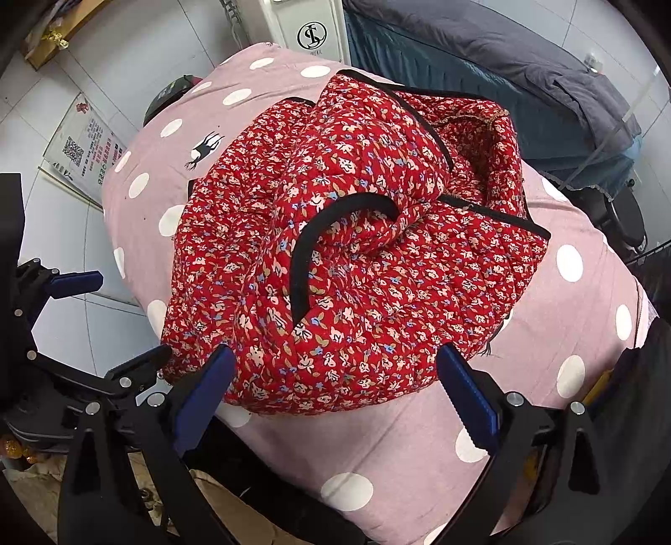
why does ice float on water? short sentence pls Water expands as it freezes, so ice is less dense than liquid water.
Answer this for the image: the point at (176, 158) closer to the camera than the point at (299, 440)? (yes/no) No.
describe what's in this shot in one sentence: A crumpled red floral quilted cloth item with black trim lies on a pink surface with white dots, with black and blue gripper parts at the edges and a white tiled floor behind.
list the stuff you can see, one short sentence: I can see a quilted floral item, a pink dotted cover, gripper arms, a printed sheet with a QR code, a white box with a round logo, a blue-and-grey covered surface and floor tiles.
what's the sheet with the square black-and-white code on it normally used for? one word Information
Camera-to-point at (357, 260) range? ~10.6 inches.
